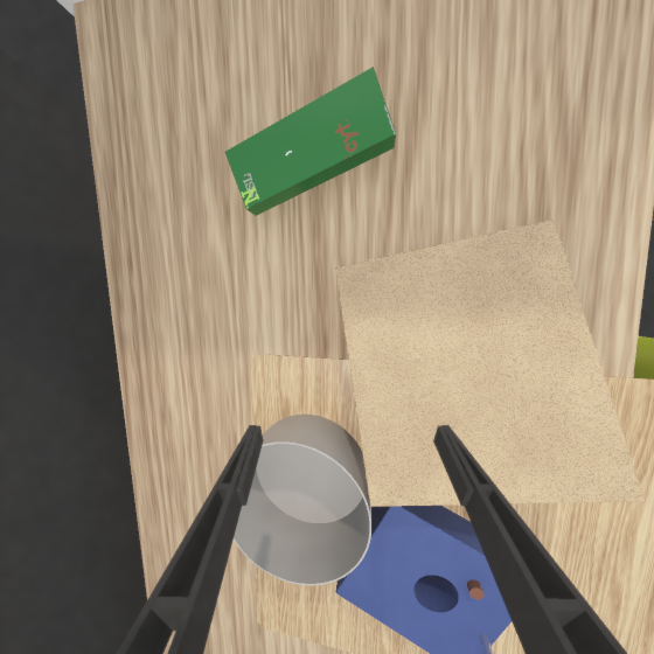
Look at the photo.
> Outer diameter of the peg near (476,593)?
1.1cm
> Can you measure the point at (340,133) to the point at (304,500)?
34.6cm
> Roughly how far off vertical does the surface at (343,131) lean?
90 degrees
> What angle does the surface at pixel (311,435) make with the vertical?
4 degrees
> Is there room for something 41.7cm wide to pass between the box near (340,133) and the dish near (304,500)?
no
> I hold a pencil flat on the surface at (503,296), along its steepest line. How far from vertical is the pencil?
75 degrees
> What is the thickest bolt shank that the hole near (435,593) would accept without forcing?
3.7cm
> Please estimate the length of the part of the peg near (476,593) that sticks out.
0.6cm
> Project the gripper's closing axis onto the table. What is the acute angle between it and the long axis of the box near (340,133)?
20 degrees
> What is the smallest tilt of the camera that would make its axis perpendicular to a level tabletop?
13 degrees
